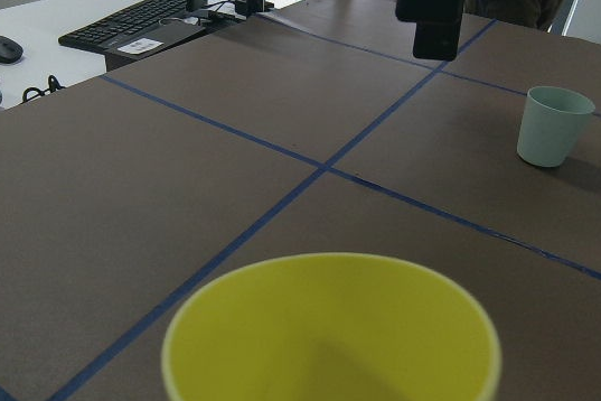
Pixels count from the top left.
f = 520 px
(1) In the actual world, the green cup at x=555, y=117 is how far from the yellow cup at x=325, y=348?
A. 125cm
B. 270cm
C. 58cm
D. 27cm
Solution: C
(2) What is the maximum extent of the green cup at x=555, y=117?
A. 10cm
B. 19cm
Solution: A
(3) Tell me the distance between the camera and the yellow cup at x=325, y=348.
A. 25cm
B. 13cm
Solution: B
